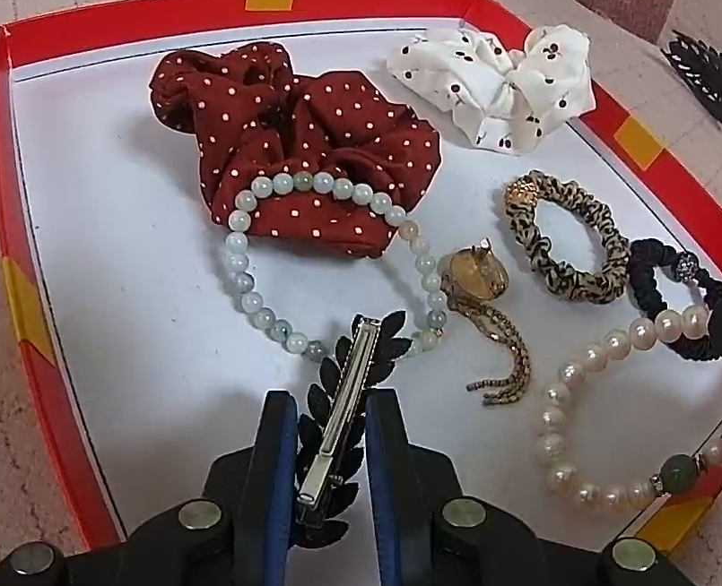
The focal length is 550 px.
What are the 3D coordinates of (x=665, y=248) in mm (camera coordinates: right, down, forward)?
(132, -18, 213)

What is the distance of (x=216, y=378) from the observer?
0.14 m

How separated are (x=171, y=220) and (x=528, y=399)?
4.91 inches

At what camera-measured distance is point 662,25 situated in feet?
1.48

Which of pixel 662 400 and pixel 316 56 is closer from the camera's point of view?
pixel 662 400

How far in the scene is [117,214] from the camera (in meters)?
0.16

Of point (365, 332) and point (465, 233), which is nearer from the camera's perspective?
point (365, 332)

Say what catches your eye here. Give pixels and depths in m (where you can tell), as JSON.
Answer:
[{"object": "glossy red cardboard tray", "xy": [7, 168]}, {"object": "jade bracelet", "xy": [337, 262]}, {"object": "gold metallic charm", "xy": [476, 280], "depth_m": 0.174}, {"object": "shiny metal-backed leaf clip", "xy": [346, 401], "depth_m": 0.129}]

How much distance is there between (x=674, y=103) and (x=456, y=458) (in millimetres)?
355

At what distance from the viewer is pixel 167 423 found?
13.2cm

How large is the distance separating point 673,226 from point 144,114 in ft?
0.80

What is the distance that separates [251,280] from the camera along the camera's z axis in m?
0.15

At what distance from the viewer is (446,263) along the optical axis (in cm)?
18.1

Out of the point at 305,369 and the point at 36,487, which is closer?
the point at 36,487

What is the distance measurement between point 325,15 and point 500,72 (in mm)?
99

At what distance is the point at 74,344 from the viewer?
136 millimetres

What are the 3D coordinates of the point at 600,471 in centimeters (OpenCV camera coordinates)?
(7.5, 5.6, 15.5)

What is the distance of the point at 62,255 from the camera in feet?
0.49
